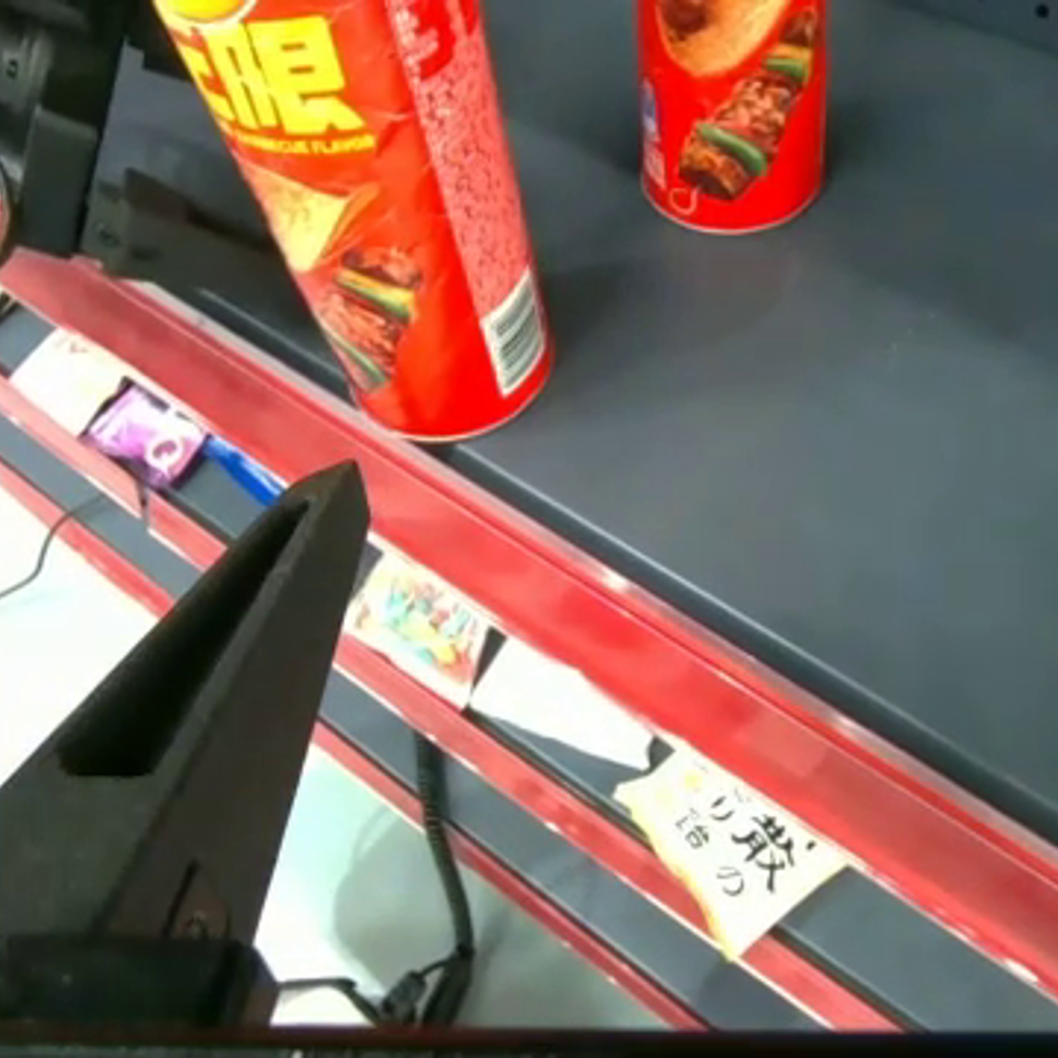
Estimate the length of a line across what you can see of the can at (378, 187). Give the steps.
Physical span ≈ 6.0 cm
Opposite edges: (277, 238), (501, 126)
Apparent span = sqrt((501 - 277)^2 + (238 - 126)^2) = 250 px
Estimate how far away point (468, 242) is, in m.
0.241
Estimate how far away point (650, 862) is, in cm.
63.3
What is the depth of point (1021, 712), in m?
0.243
